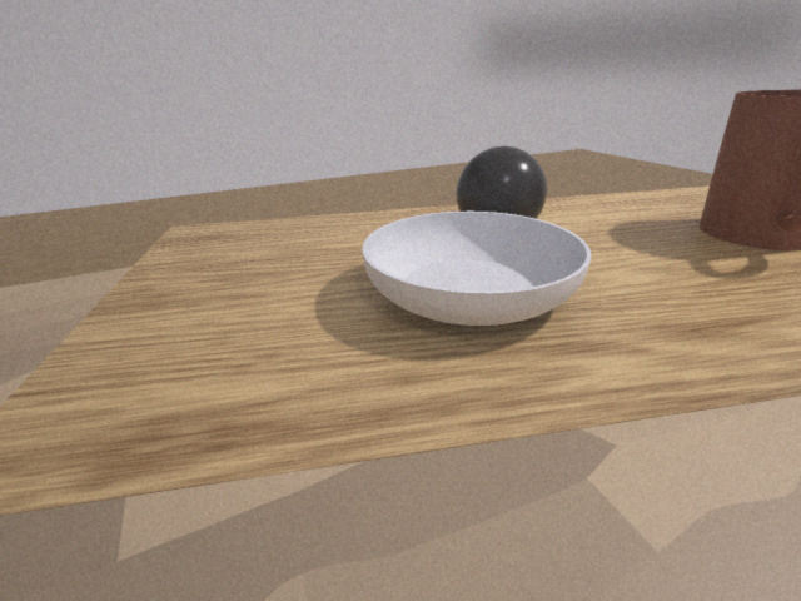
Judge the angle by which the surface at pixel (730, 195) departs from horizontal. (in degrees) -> 88°
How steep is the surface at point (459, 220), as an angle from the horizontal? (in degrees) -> 82°
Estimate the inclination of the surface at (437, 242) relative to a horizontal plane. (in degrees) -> 48°
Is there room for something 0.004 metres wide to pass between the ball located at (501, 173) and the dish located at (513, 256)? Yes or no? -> yes
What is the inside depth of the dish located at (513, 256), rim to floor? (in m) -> 0.029 metres
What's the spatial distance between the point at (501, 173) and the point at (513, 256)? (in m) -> 0.062 metres
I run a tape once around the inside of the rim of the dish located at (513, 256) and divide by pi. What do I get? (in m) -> 0.127 metres
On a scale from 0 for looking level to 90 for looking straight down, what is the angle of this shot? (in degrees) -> 28°
